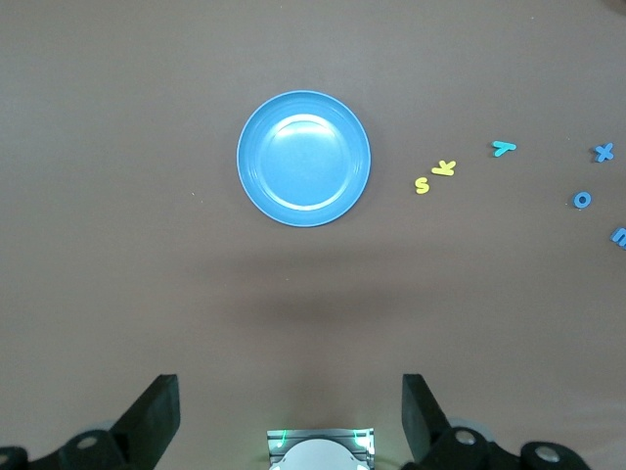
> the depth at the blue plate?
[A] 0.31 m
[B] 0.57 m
[B]
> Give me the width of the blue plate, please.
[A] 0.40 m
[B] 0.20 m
[B]
